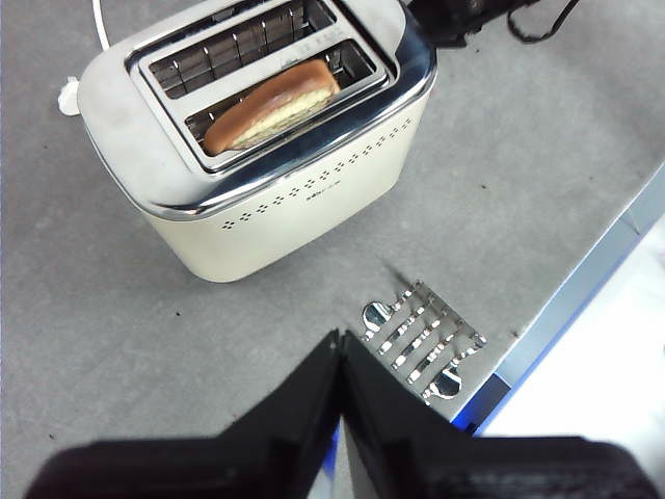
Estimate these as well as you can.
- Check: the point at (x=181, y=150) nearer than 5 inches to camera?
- nope
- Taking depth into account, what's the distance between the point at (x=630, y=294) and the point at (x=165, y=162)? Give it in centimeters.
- ~46.8 centimeters
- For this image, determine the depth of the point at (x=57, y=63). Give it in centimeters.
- Maybe 53.9 centimeters.
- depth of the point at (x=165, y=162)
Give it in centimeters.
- 30.4 centimeters or so.
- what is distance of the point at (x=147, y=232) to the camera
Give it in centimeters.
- That's 48.0 centimeters.
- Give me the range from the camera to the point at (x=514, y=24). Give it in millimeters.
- That's 598 millimeters.
